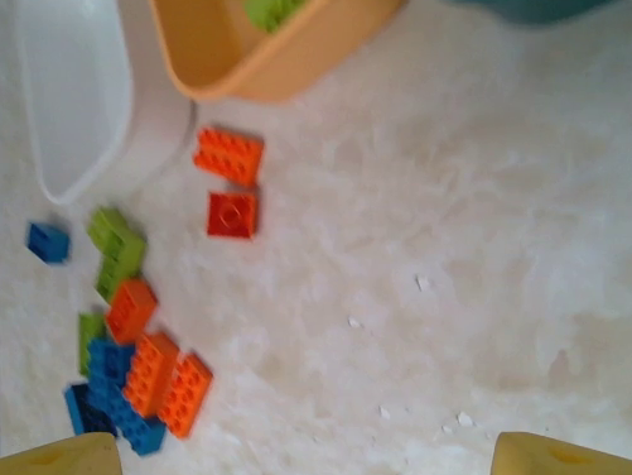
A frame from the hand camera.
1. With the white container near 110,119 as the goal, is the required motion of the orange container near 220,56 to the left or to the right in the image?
left
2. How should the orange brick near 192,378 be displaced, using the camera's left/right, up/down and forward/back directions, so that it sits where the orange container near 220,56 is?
2.7 centimeters to the right, 22.8 centimeters up, 3.8 centimeters back
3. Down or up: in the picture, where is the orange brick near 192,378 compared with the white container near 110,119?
down
